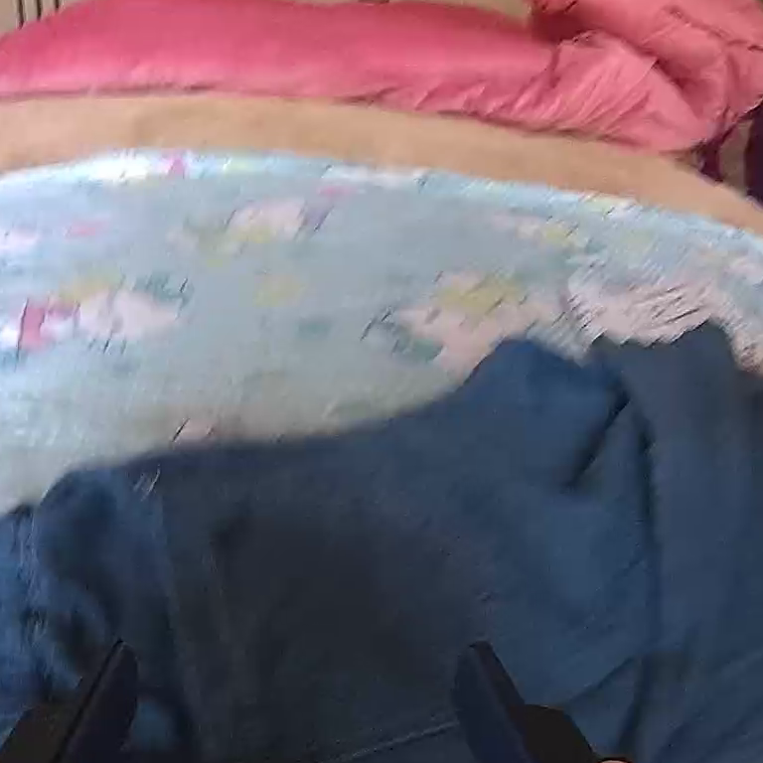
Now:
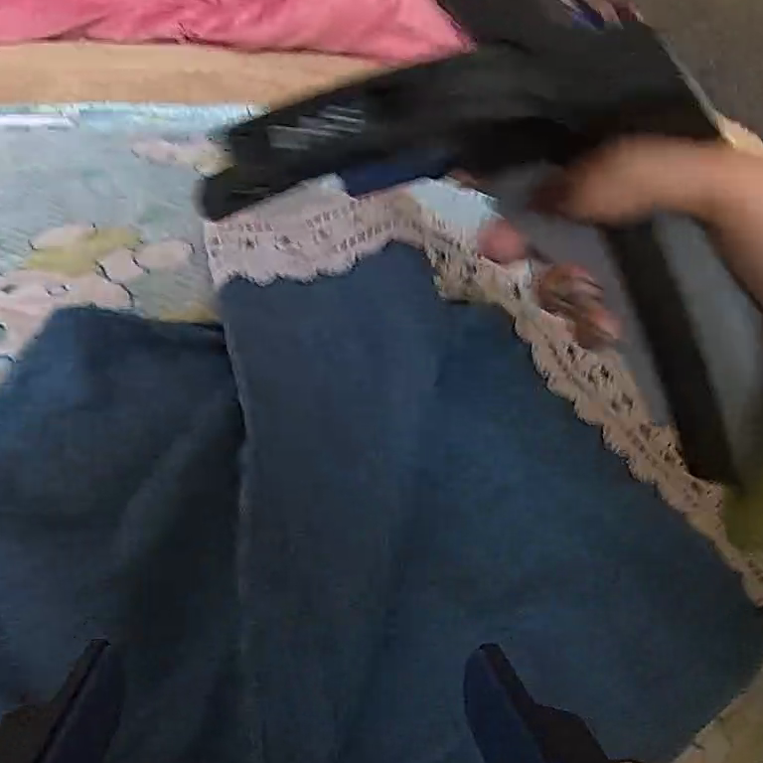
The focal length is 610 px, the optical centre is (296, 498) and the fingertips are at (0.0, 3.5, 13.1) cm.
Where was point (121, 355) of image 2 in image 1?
[550, 380]
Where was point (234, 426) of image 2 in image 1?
[634, 439]
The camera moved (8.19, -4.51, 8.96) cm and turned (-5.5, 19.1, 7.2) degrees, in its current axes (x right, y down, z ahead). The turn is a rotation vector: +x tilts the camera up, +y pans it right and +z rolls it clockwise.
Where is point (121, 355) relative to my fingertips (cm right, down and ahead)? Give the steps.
Match in image 1: (550, 380)
Lens distortion: too large to triangulate
Depth ≈ 21.3 cm
Right of the camera ≈ -6.4 cm
Down from the camera ≈ -5.2 cm
Offset = (right, down, depth) - fingertips = (-6.4, -5.2, 21.3) - (0.0, 3.5, 13.1) = (-6.4, -8.7, 8.2) cm
Would the fingertips close on that exact spot? no
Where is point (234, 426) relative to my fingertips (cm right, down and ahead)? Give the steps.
Match in image 1: (634, 439)
Lens distortion: too large to triangulate
Depth ≈ 20.0 cm
Right of the camera = (x - centre x) * depth / focal length = (234 - 296) * 20.0 / 610 = -2.0 cm
Down from the camera = (y - centre y) * depth / focal length = (426 - 498) * 20.0 / 610 = -2.4 cm
Offset = (right, down, depth) - fingertips = (-2.0, -2.4, 20.0) - (0.0, 3.5, 13.1) = (-2.0, -5.9, 6.9) cm
Would the fingertips close on that exact spot? no
